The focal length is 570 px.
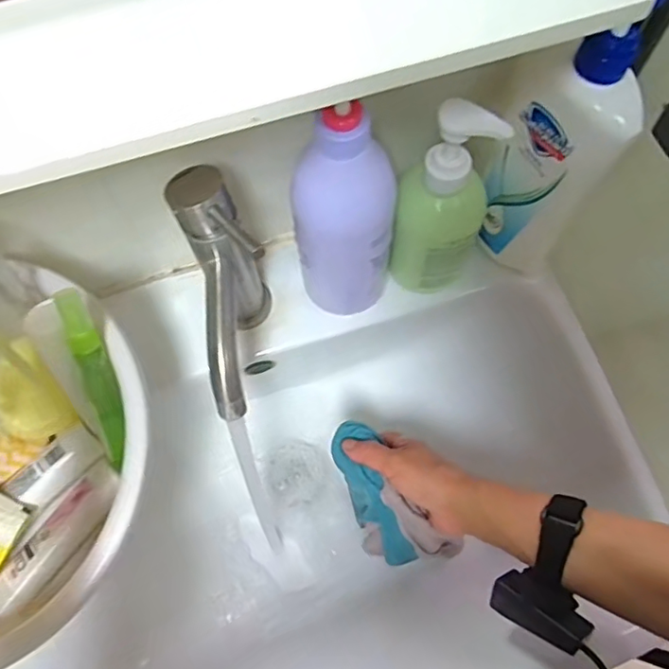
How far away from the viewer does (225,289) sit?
441 mm

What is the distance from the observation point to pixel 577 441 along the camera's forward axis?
1.753ft

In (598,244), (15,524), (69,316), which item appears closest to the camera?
(69,316)

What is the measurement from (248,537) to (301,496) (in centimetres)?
7.3

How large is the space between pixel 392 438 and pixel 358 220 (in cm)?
22.2

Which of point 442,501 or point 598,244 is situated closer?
point 442,501

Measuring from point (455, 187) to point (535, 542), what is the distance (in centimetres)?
27.8

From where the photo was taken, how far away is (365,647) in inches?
22.13

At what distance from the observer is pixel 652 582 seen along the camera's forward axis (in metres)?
0.364

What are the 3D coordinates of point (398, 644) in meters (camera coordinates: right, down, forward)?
(0.063, 0.307, 0.552)

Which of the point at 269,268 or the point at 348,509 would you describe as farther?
the point at 348,509

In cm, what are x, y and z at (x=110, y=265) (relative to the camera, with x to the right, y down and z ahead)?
(-21.3, -6.4, 54.4)

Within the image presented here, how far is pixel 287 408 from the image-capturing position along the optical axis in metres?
0.655

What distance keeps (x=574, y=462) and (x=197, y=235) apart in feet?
1.297

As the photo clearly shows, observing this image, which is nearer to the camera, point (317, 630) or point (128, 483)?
point (128, 483)

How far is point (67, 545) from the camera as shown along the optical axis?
0.465m

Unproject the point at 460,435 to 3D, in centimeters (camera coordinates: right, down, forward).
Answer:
(13.3, 10.8, 60.3)

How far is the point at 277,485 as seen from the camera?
638 mm

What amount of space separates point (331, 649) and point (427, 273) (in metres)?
0.386

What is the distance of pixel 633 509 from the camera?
1.663 ft

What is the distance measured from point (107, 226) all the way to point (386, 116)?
25.7cm

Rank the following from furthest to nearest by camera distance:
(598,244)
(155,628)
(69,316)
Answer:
(598,244), (155,628), (69,316)

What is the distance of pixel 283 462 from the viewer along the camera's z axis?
647mm
